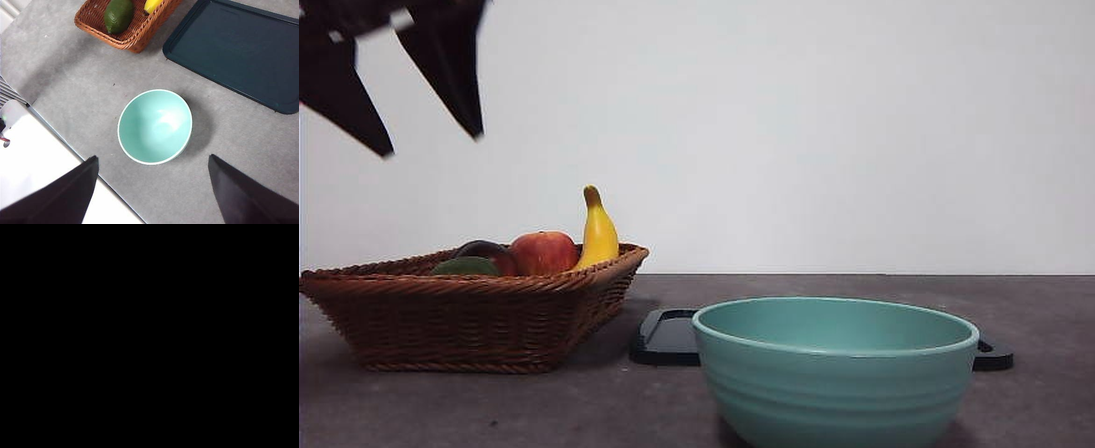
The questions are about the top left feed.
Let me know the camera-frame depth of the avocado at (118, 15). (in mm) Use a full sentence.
The camera's distance to the avocado at (118, 15) comes out to 439 millimeters.

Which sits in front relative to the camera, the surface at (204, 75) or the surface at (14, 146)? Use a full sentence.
Between the surface at (204, 75) and the surface at (14, 146), the lens is nearest to the surface at (204, 75).

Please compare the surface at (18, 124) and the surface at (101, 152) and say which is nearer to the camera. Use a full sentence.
Weighing the surface at (18, 124) against the surface at (101, 152) for camera distance, the nearer is the surface at (101, 152).

